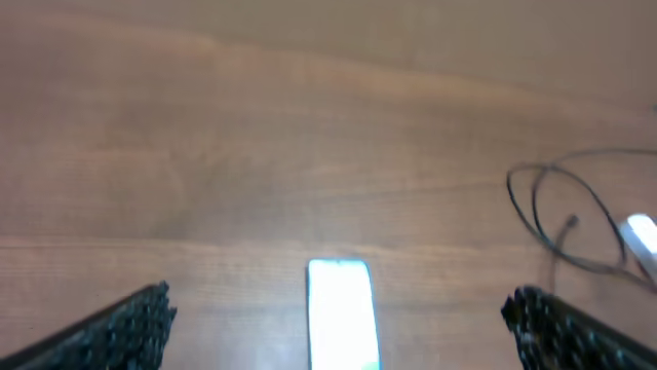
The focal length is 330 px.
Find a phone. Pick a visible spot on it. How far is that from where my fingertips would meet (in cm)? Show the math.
Where the fingertips would meet: at (326, 303), depth ≈ 9.5 cm
Phone: at (343, 338), depth ≈ 36.0 cm
Forward = object depth − fingertip depth = 36.0 − 9.5 = 26.5 cm
Right of the fingertips ≈ 1.6 cm
Down from the fingertips ≈ 13.2 cm
Distance = √(forward² + right² + down²) = √(26.5² + 1.6² + 13.2²) = 29.6 cm
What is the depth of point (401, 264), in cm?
42.8
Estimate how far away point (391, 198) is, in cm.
47.7
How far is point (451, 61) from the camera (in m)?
0.66
